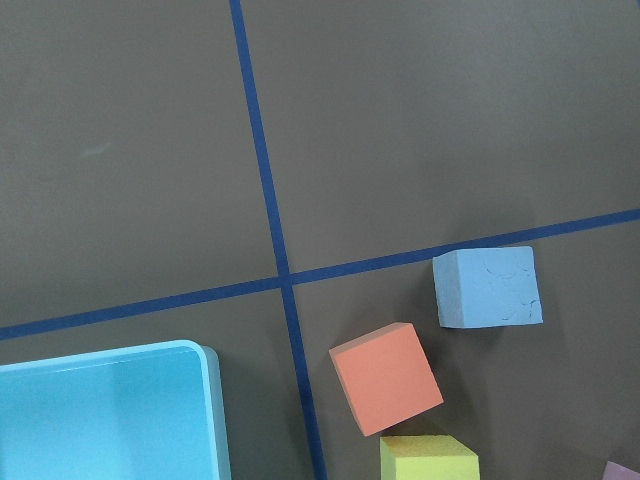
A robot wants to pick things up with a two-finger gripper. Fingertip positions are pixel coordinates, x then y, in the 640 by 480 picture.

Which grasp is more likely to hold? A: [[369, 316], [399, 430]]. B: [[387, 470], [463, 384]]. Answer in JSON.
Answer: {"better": "A", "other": "slips"}

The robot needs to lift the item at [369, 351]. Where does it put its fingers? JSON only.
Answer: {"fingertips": [[330, 394], [429, 352]]}

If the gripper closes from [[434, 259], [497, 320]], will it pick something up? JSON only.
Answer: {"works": false, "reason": "finger_hits_object"}

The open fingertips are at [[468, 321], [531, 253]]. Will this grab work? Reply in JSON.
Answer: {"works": false, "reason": "finger_hits_object"}

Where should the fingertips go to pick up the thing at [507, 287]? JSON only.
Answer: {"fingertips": [[449, 244], [516, 333]]}

